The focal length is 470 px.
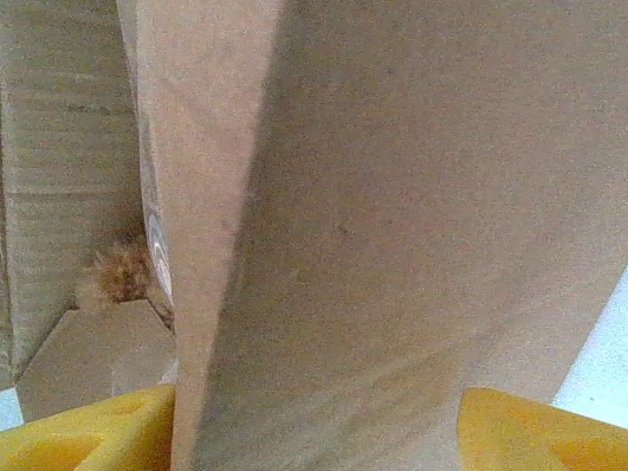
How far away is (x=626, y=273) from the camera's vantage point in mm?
156

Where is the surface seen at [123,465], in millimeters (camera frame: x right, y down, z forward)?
(-27, 33, 67)

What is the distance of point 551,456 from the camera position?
0.213 feet

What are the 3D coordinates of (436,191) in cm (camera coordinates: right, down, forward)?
(2.0, -0.7, 7.7)

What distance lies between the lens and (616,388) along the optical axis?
16.2 cm

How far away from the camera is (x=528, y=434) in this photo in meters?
0.070

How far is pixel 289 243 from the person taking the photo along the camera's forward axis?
0.213 feet

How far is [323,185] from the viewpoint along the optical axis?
0.208 feet

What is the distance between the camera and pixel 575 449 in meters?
0.071

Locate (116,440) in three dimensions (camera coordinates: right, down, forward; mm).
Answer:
(-29, 31, 70)

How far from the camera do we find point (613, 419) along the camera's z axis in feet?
0.535

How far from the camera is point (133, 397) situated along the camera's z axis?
85 millimetres
